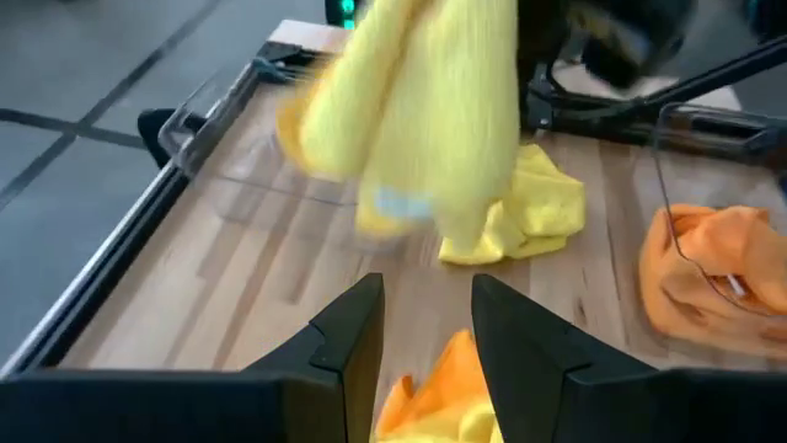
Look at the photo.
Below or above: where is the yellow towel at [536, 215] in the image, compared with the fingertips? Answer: The yellow towel at [536, 215] appears above the fingertips in the image.
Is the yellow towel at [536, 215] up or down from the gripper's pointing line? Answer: In the tool frame, pointing straight at the yellow towel at [536, 215] requires the gripper to move down.
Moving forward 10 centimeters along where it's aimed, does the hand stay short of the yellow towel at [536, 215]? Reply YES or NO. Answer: YES
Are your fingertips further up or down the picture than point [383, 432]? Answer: In the picture, the fingertips appear further up.
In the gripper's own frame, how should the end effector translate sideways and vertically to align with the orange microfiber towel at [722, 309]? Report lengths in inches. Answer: Shift 11.2 inches to the right and 5.4 inches down.
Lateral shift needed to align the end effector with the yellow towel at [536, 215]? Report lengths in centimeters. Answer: About 13.9 centimeters to the right.
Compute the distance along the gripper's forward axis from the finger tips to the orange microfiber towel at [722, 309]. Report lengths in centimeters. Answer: Looks like 21.4 centimeters.
